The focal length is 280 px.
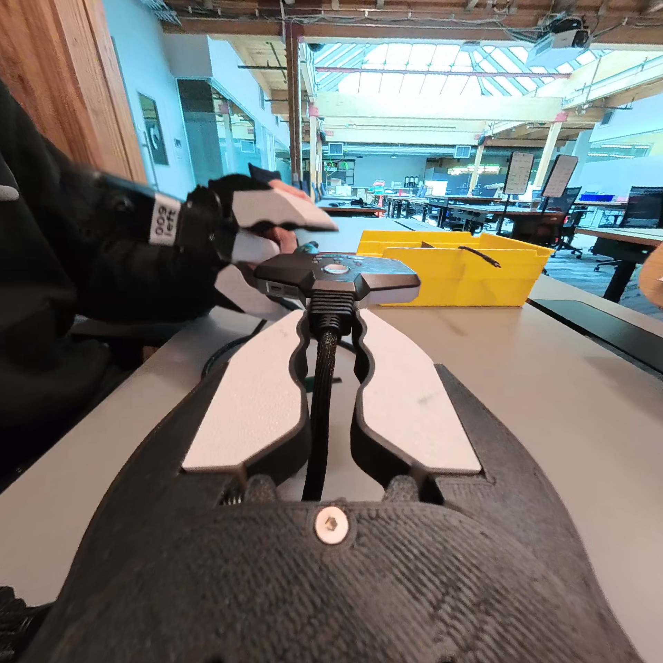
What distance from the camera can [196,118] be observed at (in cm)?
467.1

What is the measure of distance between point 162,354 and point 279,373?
0.997 feet

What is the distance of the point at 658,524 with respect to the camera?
0.567ft

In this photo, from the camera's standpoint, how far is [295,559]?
4.6cm

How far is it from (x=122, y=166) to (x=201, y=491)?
938 millimetres

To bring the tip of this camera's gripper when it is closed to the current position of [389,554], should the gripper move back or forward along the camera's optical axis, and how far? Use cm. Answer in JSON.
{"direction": "back", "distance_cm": 9.8}

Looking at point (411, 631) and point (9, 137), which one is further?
point (9, 137)

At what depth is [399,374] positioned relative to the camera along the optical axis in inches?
3.51

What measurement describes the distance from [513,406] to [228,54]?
6.768 meters

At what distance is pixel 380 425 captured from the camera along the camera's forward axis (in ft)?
0.239

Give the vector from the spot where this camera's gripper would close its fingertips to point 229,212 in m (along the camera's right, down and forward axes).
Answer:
(-0.083, -0.088, 0.081)

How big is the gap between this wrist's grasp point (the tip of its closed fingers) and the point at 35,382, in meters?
0.311

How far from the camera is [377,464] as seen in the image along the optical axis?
0.072 meters

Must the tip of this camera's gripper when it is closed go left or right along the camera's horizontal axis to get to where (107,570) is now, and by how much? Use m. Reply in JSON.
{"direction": "left", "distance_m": 0.038}

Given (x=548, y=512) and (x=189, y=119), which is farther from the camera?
(x=189, y=119)

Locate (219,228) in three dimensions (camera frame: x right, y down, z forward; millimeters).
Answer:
(-91, -85, 228)

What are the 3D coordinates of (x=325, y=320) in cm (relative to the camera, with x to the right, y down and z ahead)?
(-0.3, -0.5, 12.7)

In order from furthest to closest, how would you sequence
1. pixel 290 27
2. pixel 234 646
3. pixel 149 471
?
pixel 290 27 > pixel 149 471 > pixel 234 646

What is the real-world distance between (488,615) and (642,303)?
9.894 feet

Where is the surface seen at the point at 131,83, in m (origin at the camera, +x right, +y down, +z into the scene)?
(-2.475, -3.069, 3.446)

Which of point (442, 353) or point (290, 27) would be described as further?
point (290, 27)

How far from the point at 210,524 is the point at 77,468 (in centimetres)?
22.4

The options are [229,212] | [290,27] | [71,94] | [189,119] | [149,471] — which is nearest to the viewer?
[149,471]

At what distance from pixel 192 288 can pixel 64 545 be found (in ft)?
0.790

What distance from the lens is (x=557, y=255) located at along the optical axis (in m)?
4.683

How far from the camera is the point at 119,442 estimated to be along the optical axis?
216 mm

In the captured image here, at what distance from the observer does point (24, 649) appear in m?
0.117
